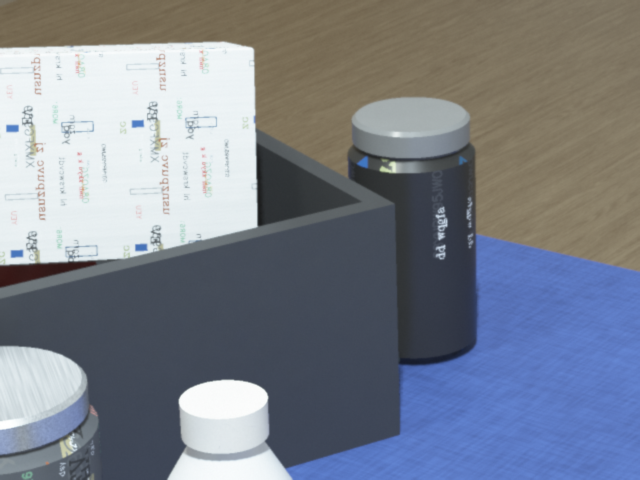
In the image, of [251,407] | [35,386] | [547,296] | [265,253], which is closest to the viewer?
[251,407]

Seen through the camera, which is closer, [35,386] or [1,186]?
[35,386]

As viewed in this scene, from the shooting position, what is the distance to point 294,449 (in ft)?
3.498

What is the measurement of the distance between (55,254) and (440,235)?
0.669ft

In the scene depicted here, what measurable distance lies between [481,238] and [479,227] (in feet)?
7.105

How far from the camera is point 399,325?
1.159 m

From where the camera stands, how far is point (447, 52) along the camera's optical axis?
4.363 meters

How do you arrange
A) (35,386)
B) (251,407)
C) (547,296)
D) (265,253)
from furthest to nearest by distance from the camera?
(547,296)
(265,253)
(35,386)
(251,407)

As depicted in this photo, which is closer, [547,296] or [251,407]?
[251,407]

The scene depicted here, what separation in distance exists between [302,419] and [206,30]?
354.1 centimetres

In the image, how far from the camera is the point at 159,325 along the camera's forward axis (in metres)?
1.007

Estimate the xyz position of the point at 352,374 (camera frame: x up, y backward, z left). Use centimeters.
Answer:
(-6.4, -107.0, -1.5)

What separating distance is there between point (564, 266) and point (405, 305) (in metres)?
0.167

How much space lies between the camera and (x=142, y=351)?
1.006 m

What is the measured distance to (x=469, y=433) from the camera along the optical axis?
1095 millimetres

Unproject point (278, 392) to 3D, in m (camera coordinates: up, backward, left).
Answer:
(-0.071, -1.051, 0.019)

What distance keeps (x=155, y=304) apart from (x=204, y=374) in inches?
1.80

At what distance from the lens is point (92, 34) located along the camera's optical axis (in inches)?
179.59

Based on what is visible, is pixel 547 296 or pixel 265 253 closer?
pixel 265 253

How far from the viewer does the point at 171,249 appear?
3.307 feet

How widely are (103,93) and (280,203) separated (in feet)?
0.407

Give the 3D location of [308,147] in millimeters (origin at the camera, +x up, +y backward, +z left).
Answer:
(159, -3871, 20)

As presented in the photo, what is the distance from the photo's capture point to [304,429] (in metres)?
1.066
